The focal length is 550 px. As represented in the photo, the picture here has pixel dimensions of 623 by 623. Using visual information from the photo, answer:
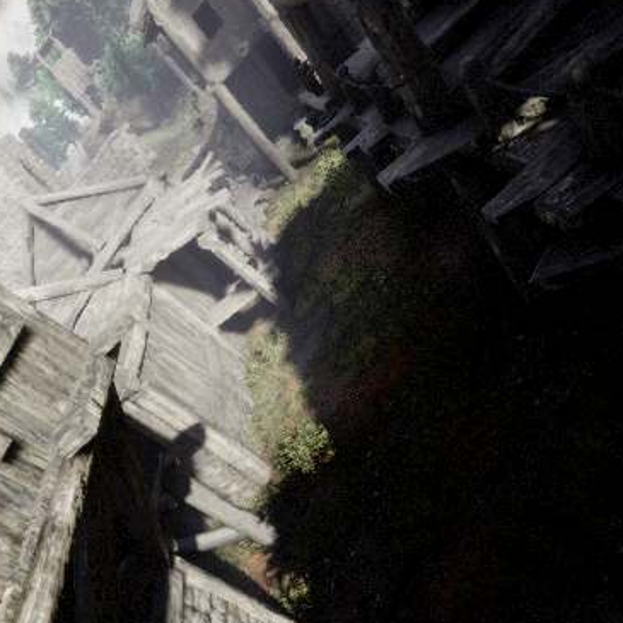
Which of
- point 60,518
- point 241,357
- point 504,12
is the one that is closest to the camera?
point 60,518

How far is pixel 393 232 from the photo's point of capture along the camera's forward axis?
13640mm

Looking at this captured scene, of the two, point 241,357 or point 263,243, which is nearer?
point 241,357

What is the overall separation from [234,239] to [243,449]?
25.0 feet

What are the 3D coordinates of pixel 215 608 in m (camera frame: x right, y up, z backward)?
(-1.33, -4.18, -7.06)

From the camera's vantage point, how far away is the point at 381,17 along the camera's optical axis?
6.26 metres

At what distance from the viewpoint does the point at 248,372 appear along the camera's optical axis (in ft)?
51.7

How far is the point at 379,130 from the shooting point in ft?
27.9

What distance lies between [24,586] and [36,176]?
3429cm

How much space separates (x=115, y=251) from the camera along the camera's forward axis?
1786cm

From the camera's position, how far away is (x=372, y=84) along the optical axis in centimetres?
803

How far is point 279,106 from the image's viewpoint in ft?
77.0

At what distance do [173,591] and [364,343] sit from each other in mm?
6452

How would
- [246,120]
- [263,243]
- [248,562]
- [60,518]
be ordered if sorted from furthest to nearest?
[246,120], [263,243], [248,562], [60,518]

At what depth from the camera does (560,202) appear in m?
4.61

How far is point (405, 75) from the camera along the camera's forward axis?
657 cm

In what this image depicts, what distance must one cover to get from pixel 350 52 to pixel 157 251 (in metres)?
13.0

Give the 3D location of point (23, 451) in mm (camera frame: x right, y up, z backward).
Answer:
(-2120, -1022, -3637)

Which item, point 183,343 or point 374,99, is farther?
point 183,343

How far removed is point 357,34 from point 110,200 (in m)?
11.1

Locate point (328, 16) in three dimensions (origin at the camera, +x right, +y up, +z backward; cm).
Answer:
(36, 1079, -2256)

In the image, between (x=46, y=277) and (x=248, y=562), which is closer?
(x=248, y=562)

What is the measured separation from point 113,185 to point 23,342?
1938cm
